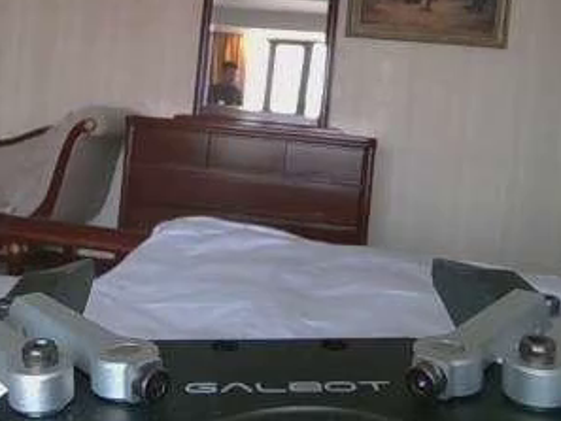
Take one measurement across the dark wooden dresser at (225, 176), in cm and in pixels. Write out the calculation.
Actual size ≈ 108.4 cm
Edge pixels: (125, 171), (371, 185)
Size in the image = √((371 - 125)² + (185 - 171)²) = 246 px
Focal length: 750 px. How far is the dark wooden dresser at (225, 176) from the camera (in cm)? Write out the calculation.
Depth = focal length · actual size / size in the image = 750 · 108.4 / 246 = 330.5 cm
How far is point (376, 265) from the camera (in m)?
1.510
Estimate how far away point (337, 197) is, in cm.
321.2
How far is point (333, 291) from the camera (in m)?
1.260
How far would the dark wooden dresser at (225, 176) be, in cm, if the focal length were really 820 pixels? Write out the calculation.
Depth = focal length · actual size / size in the image = 820 · 108.4 / 246 = 361.3 cm
